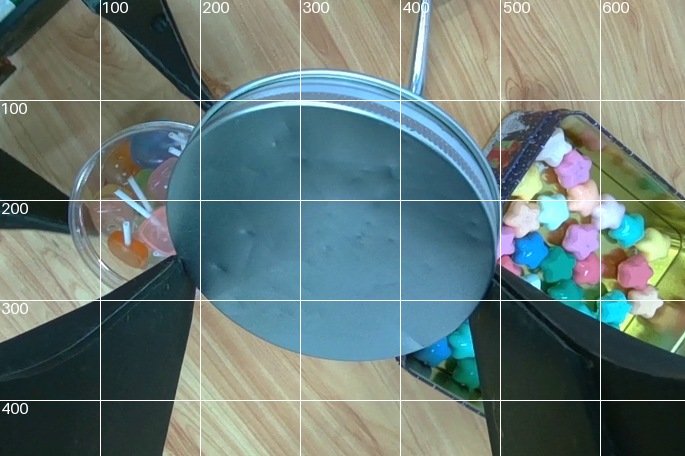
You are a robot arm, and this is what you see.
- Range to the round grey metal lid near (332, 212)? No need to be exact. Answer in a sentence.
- Relative to the camera, the round grey metal lid near (332, 212) sits at a depth of 118 mm.
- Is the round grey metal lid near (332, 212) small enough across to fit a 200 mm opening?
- yes
